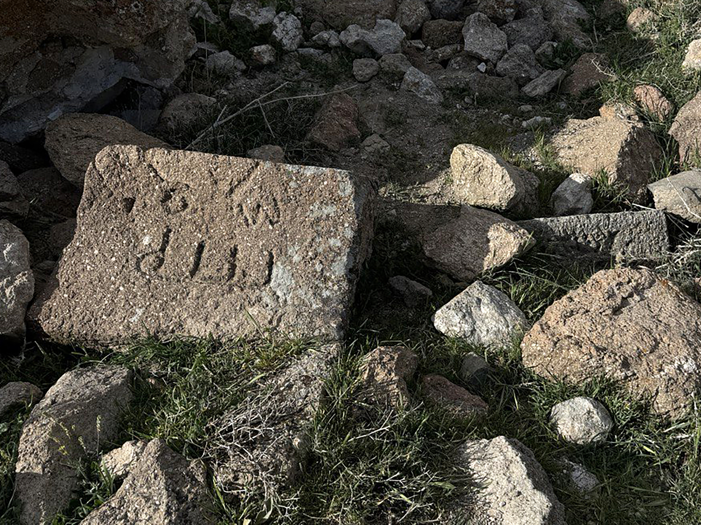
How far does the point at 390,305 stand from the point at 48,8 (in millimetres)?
2528

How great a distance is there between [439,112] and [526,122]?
0.61 meters

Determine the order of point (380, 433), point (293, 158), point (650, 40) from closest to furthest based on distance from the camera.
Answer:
point (380, 433)
point (293, 158)
point (650, 40)

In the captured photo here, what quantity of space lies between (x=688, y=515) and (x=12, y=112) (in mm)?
4069

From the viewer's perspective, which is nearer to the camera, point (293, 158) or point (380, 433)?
point (380, 433)

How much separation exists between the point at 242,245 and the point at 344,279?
52 cm

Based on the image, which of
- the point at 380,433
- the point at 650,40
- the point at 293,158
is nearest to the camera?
the point at 380,433

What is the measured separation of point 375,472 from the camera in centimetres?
268

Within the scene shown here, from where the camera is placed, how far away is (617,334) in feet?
10.1

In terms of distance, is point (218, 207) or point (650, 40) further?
point (650, 40)

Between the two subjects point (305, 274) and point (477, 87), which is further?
point (477, 87)

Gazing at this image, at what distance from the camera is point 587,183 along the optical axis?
398cm

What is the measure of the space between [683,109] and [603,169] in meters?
0.87

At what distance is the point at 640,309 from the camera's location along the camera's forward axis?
3.16 m

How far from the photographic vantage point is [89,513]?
2.60 metres

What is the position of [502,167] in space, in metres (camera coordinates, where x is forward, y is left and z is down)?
(3.79, -0.84, -0.53)

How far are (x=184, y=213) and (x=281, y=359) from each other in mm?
878

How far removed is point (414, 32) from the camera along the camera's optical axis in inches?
218

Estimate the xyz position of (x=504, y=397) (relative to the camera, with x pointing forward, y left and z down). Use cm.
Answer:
(313, -71, 62)

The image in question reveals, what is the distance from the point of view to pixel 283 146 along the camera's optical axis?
4.44 m

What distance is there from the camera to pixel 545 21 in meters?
5.50

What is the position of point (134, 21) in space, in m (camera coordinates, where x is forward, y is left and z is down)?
(3.86, 1.23, -1.38)

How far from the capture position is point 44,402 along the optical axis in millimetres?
2876
